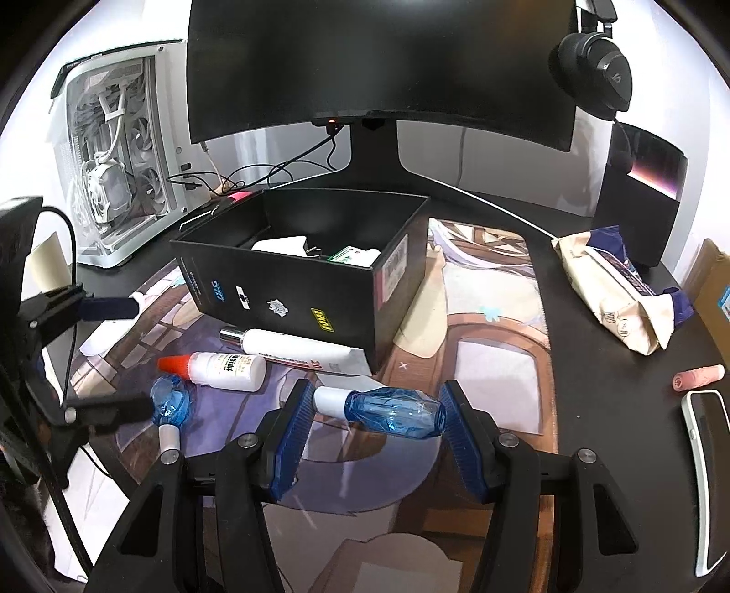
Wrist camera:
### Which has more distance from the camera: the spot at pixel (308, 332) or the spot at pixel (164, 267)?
the spot at pixel (164, 267)

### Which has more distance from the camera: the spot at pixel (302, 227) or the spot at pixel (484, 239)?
the spot at pixel (484, 239)

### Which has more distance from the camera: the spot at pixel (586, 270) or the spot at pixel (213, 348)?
the spot at pixel (586, 270)

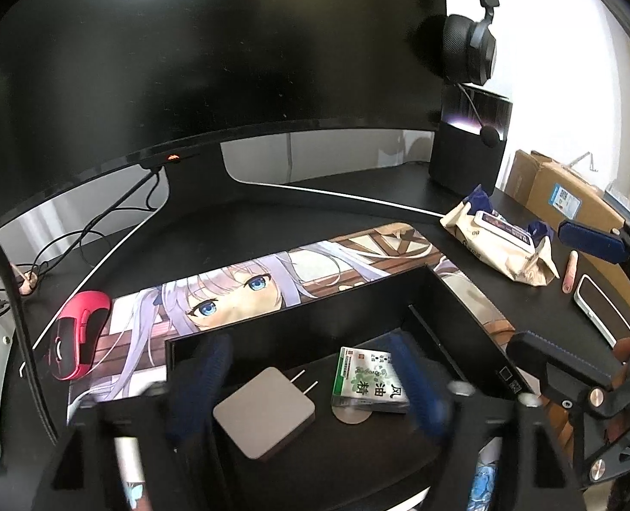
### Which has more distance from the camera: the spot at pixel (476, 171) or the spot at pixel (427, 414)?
the spot at pixel (476, 171)

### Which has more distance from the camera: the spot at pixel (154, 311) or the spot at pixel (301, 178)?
the spot at pixel (301, 178)

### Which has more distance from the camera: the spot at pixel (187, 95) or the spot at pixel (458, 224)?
the spot at pixel (458, 224)

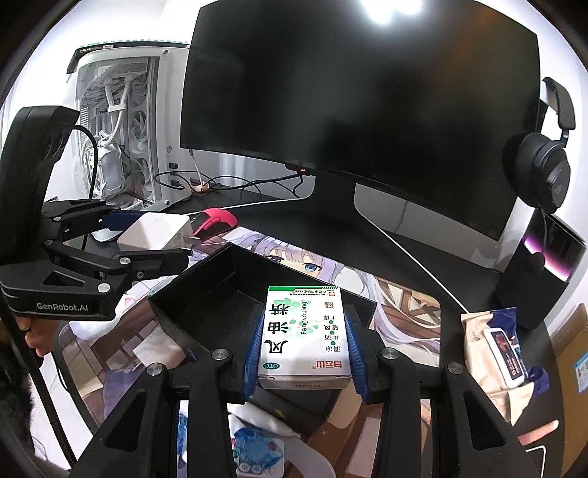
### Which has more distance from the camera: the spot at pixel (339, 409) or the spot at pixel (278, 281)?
the spot at pixel (278, 281)

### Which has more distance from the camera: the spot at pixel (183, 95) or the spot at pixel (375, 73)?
the spot at pixel (183, 95)

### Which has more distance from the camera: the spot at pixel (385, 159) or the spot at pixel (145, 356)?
the spot at pixel (385, 159)

